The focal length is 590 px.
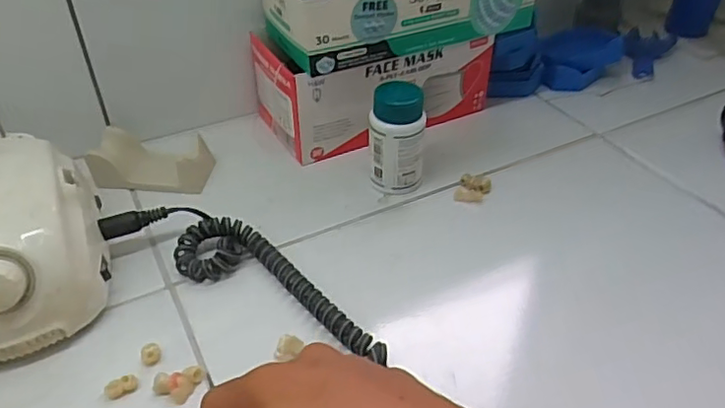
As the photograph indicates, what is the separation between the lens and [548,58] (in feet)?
1.991

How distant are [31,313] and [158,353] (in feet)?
0.252

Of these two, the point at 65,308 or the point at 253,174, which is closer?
the point at 65,308

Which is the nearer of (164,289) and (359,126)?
(164,289)

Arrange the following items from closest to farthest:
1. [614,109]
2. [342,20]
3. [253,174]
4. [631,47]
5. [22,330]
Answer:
[22,330], [342,20], [253,174], [614,109], [631,47]

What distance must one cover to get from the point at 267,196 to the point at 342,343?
0.535ft

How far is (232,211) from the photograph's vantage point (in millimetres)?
461

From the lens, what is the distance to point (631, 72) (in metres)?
0.643

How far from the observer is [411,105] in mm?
451

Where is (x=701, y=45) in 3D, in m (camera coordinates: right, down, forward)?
(0.403, -0.188, 0.699)

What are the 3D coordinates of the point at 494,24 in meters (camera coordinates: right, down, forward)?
(0.113, -0.155, 0.506)

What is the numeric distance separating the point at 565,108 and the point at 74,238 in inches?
18.24

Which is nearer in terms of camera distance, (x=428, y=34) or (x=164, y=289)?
(x=164, y=289)

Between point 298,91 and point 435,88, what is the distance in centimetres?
13.6

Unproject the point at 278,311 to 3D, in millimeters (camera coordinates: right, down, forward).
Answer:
(-56, 72, 390)

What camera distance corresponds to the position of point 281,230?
45.0 cm

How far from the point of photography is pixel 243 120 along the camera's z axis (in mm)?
576

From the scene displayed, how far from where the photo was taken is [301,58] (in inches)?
18.00

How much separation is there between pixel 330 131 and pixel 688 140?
0.335 m

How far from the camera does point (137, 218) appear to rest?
0.417 metres

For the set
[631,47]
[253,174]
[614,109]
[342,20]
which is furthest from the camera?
[631,47]

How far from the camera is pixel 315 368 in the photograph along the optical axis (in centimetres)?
26.2

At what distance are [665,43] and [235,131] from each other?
0.501m
